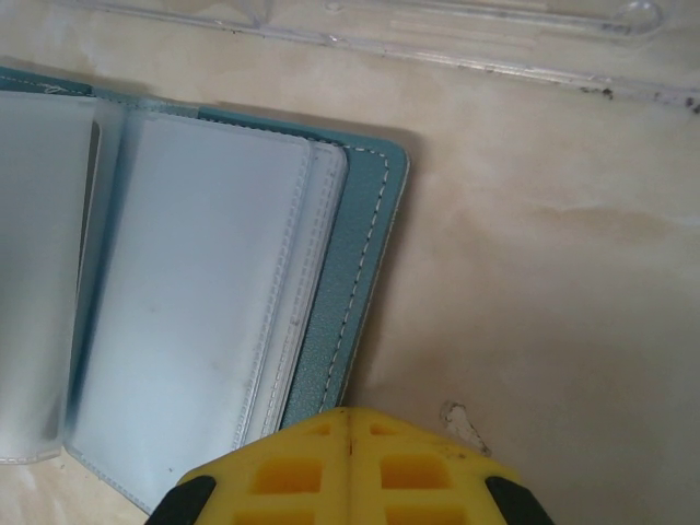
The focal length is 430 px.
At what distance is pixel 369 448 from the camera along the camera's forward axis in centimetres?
7.2

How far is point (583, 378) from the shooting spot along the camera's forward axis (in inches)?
3.05

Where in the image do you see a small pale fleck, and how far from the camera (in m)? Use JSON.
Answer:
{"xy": [465, 424], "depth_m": 0.085}

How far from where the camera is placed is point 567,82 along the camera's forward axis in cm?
8.0

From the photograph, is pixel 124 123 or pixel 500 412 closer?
pixel 500 412

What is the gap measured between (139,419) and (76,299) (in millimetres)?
37

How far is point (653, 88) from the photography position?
0.075 meters

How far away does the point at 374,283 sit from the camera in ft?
0.296

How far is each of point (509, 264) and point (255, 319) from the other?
5.3 centimetres

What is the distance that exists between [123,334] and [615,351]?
0.111m

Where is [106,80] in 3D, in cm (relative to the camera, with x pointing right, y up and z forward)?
(-7.4, 5.7, 12.9)

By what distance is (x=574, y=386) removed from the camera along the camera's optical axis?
0.256ft

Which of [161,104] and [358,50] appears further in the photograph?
[161,104]

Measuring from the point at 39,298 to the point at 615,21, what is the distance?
0.144 meters

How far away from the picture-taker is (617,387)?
75 millimetres

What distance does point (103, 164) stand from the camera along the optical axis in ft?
0.365

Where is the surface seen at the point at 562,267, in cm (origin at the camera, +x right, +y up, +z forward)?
(3.9, 0.0, 7.9)
